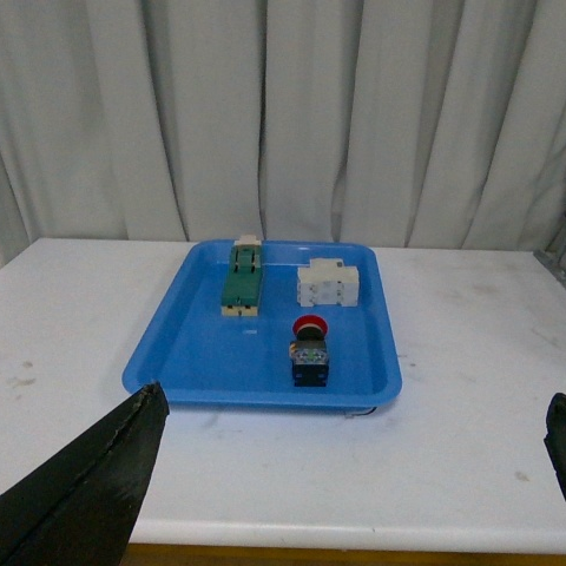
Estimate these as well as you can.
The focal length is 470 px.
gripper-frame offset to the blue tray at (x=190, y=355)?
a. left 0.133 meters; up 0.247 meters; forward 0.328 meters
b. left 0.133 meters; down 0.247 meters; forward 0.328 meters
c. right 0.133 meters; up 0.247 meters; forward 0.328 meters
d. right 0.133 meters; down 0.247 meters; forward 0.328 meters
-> b. left 0.133 meters; down 0.247 meters; forward 0.328 meters
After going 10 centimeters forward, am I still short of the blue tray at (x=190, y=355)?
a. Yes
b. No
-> a. Yes
